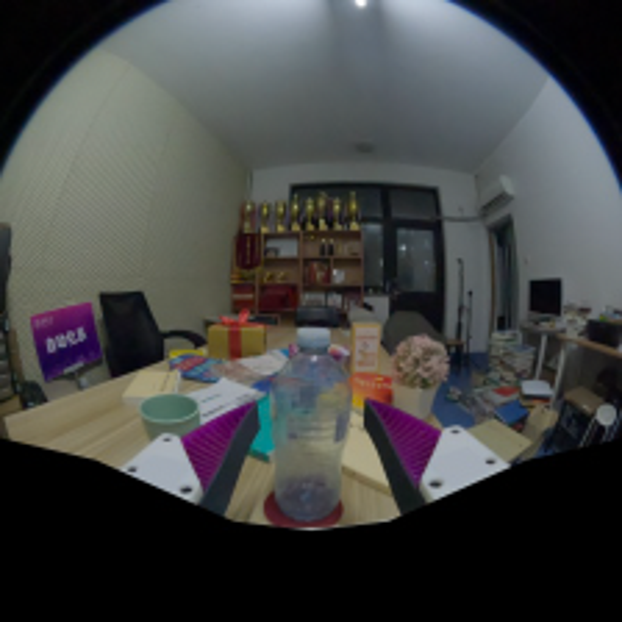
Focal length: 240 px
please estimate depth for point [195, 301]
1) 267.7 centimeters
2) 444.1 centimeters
1
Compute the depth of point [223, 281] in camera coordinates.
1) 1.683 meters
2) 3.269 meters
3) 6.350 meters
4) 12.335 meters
2
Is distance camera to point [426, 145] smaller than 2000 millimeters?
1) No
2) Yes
1
